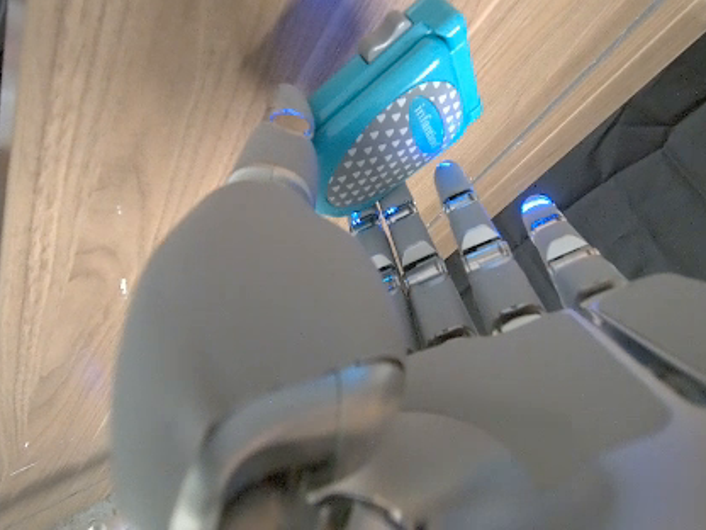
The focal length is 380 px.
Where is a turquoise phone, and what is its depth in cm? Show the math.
Location: (392, 95)
Edges: (343, 67), (436, 156)
Size in pixels = sqrt((436 - 343)^2 + (156 - 67)^2) = 129 px
Actual size: about 4.3 cm
Distance from the camera = focal length * actual size / size in pixels = 380 * 4.3 / 129 = 12.7 cm
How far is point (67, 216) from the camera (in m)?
0.19
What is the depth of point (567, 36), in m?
0.32
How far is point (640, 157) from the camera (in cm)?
68.5
